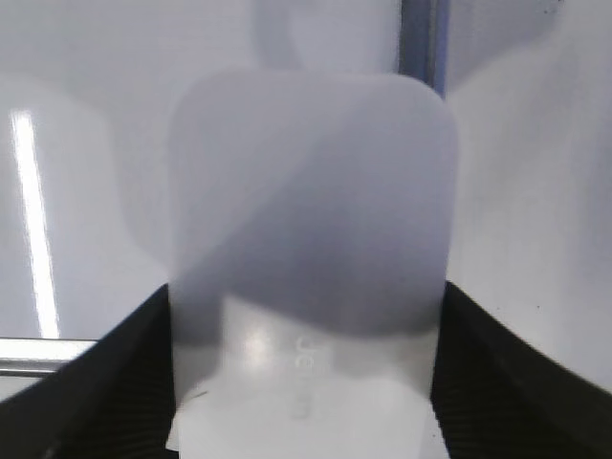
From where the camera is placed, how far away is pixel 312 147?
99mm

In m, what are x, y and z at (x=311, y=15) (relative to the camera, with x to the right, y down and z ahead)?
(0.001, -0.077, 0.184)

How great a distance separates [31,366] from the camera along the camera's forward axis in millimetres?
220

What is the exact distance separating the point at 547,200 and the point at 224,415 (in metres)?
0.164

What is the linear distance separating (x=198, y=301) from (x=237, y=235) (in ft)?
0.058

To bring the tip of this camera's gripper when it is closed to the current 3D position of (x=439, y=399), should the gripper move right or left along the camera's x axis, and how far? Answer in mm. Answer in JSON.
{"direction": "right", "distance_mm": 31}

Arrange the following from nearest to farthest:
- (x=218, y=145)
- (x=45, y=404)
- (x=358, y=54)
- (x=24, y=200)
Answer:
(x=45, y=404), (x=218, y=145), (x=358, y=54), (x=24, y=200)

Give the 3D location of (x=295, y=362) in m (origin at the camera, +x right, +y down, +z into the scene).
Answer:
(-0.003, 0.034, 0.107)

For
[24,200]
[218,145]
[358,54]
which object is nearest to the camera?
[218,145]

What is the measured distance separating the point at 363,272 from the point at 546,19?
0.147 m

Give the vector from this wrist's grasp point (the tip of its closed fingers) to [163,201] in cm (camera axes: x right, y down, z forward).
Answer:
(-6.3, -3.0, 8.6)

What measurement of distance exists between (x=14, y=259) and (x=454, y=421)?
0.665ft

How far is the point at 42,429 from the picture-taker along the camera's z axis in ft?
0.203

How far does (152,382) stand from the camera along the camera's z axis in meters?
0.093

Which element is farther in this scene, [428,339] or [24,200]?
[24,200]

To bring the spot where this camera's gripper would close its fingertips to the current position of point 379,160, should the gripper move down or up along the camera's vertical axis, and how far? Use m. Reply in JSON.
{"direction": "up", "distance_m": 0.037}

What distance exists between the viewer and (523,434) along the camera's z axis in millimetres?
70

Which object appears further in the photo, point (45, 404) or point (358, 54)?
point (358, 54)

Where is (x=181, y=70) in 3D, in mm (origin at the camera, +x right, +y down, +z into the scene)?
(-52, -58, 193)

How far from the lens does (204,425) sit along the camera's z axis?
0.110 meters

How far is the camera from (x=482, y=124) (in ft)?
0.650

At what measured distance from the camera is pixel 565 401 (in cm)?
7.0

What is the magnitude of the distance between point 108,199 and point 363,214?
0.477 feet

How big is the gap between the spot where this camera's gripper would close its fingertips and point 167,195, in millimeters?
109

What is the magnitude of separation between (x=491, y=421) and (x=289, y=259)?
0.049m

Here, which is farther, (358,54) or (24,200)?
(24,200)

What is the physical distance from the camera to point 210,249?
0.335ft
